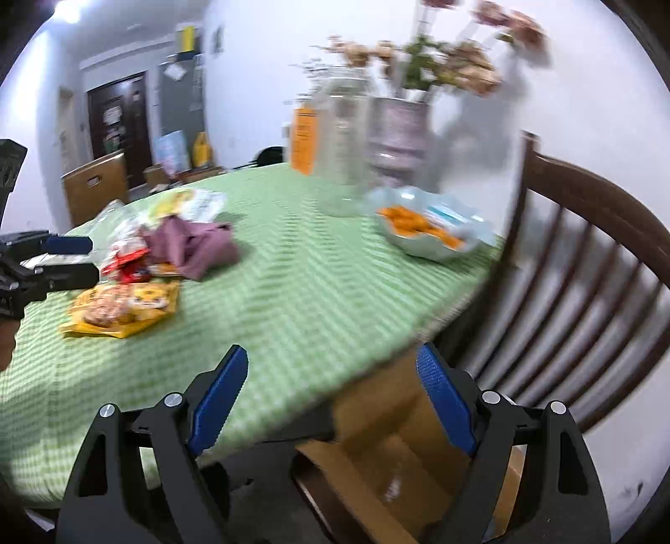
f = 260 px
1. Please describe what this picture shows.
Black grippers with blue pads are seen in a room beside a cloth-covered table that holds snack packages, a bowl, a crumpled cloth and containers of flowers, with a wooden chair and a cardboard box nearby.
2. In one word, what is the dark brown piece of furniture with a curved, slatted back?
Chair
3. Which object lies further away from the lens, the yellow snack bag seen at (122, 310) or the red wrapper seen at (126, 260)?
My answer is the red wrapper.
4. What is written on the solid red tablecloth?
The tablecloth is green and white, with no visible writing.
